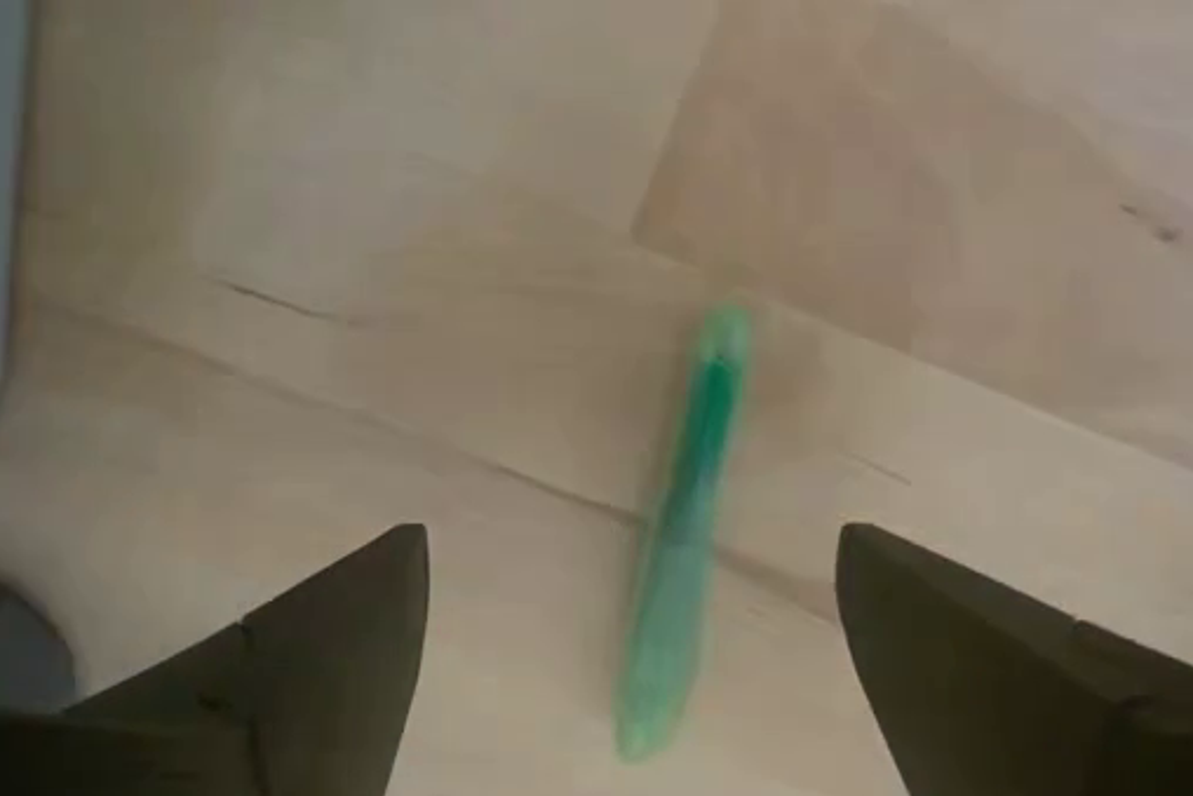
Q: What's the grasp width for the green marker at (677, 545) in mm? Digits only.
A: 13
